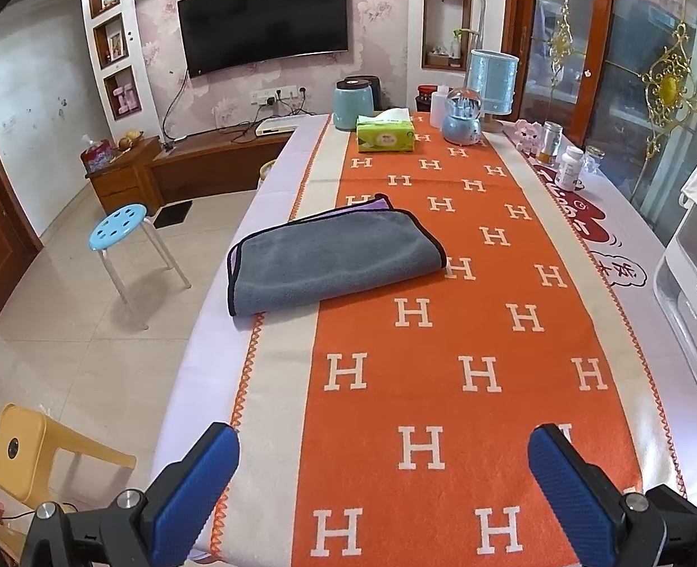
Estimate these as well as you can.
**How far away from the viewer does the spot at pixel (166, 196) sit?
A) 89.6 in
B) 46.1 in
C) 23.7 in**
A

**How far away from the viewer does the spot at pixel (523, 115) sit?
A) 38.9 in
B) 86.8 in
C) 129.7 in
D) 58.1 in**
D

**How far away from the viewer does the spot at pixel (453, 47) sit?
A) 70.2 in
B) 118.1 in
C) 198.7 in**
A

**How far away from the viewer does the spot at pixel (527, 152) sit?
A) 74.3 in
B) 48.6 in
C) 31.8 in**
C

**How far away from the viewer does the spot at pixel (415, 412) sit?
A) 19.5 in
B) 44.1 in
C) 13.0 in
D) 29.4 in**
C

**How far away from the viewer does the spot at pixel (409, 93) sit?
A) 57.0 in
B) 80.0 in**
B

